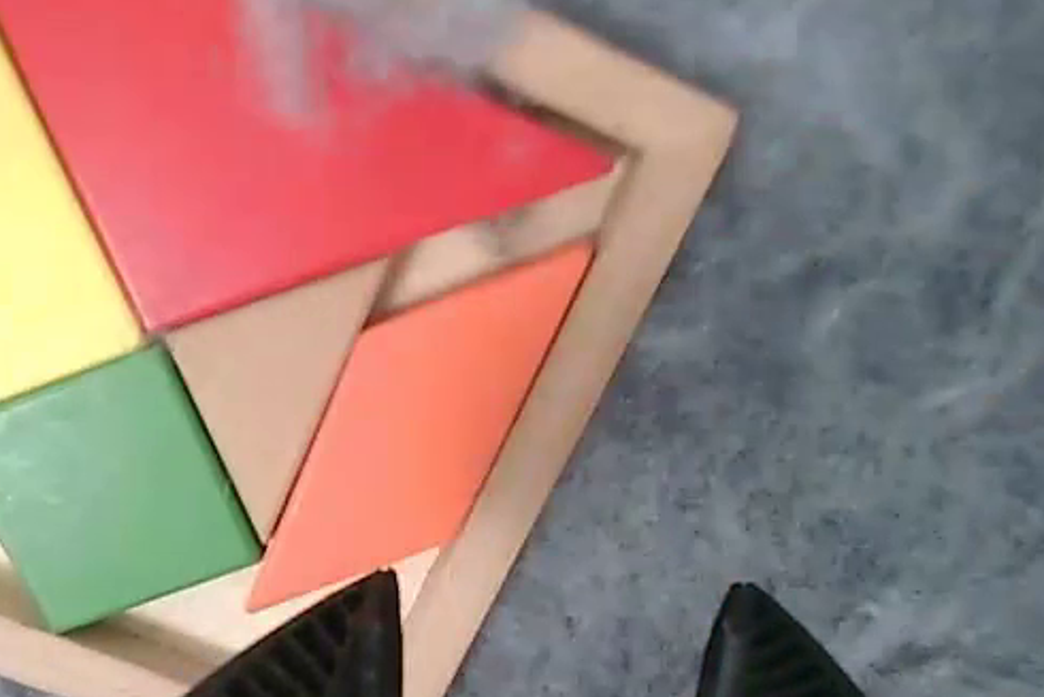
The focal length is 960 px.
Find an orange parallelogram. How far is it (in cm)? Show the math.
Pixel: (416, 423)
Edges: (336, 387), (496, 462)
Apparent size = sqrt((496 - 336)^2 + (462 - 387)^2) = 177 px
Physical size ≈ 2.6 cm
Depth = focal length * physical size / apparent size = 960 * 2.6 / 177 = 14.1 cm
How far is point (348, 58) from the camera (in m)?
0.12
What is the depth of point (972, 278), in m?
0.14
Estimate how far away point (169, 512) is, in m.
0.14
